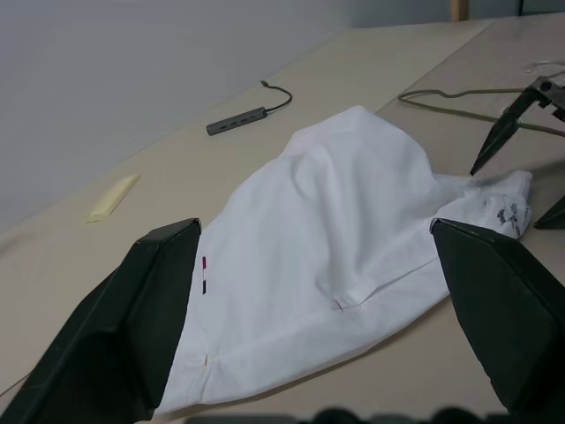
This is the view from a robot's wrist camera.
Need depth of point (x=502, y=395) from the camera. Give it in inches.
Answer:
about 2.8 inches
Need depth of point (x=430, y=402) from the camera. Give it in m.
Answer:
about 0.192 meters
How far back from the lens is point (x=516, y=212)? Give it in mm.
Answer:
about 267 millimeters
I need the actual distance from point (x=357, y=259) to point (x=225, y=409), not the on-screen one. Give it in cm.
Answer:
about 14.1 centimeters
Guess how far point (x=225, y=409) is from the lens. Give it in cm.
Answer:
about 22.8 centimeters
